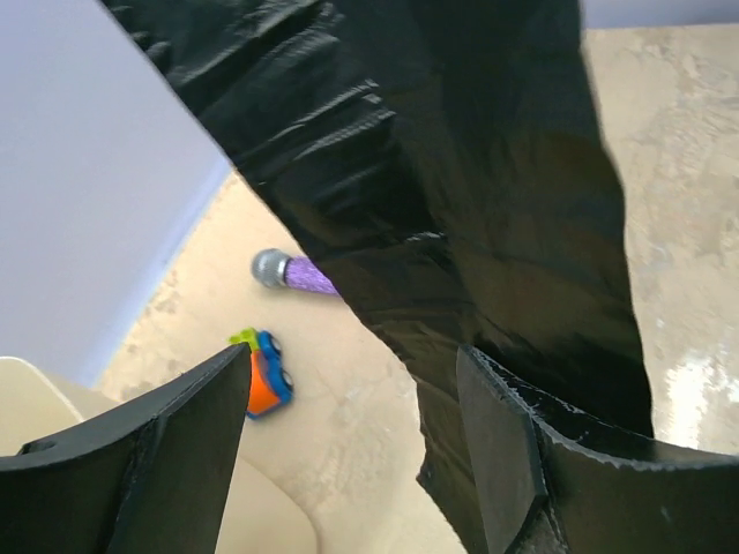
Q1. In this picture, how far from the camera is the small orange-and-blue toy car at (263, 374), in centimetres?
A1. That's 48.0 centimetres.

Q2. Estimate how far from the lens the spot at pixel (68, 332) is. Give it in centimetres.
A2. The depth is 59.6 centimetres.

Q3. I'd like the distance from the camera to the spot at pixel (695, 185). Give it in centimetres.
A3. Close to 49.1 centimetres.

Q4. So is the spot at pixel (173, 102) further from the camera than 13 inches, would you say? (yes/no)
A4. Yes

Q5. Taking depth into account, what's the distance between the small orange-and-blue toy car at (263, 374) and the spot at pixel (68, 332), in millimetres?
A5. It comes to 316 millimetres.

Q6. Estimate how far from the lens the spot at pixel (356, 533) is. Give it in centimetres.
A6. Its depth is about 41.5 centimetres.

